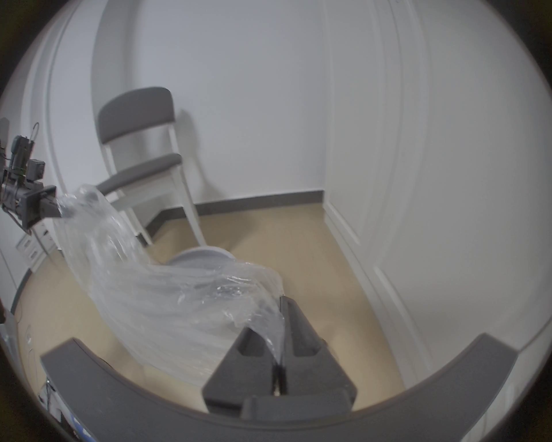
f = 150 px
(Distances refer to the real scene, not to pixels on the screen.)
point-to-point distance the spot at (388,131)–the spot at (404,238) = 9.3 inches
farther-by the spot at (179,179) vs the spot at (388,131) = 5.7 inches
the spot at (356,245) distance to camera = 18.1 inches
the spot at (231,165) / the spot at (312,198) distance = 21.6 inches
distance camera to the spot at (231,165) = 31.4 inches
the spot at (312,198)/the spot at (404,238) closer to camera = the spot at (404,238)
